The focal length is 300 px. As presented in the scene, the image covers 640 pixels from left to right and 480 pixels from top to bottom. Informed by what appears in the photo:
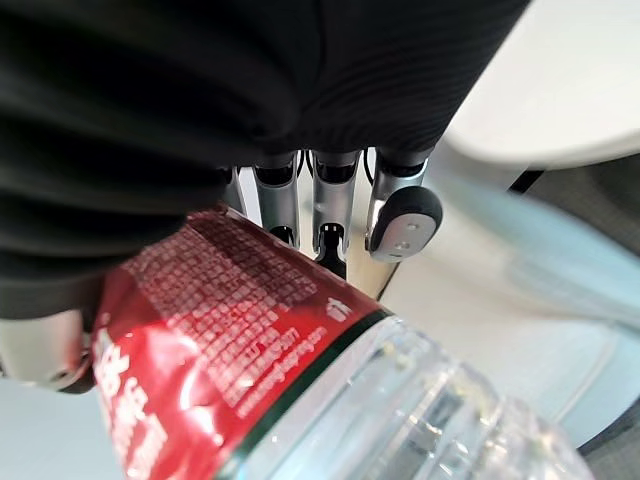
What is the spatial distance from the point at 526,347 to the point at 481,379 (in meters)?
0.428

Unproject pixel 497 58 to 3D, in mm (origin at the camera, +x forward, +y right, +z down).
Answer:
(286, 178, -184)

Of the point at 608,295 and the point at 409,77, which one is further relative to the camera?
the point at 608,295

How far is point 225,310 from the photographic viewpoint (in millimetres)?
70

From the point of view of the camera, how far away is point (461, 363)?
0.071 metres

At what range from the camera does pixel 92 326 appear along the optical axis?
3.31 inches

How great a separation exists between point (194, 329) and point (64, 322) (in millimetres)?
37

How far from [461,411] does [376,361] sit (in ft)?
0.064

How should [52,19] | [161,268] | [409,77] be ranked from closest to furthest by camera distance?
[52,19]
[409,77]
[161,268]

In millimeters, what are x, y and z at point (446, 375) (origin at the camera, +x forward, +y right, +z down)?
(65, 29, 26)

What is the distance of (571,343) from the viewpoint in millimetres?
391

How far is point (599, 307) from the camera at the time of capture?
1.224 feet

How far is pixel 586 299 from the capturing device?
370 mm

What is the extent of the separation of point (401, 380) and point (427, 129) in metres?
0.060

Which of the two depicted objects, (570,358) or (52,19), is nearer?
(52,19)

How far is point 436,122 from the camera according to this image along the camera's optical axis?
0.244 feet

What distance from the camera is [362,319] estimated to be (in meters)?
0.068

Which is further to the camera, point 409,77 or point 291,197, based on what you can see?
point 291,197

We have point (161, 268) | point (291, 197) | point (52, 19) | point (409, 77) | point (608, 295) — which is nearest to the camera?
point (52, 19)

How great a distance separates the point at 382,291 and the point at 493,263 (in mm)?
419

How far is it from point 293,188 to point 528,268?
1.205ft

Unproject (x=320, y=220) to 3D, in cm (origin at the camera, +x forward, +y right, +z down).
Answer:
(15.1, 0.5, -1.6)

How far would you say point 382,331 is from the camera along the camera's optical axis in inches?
2.64
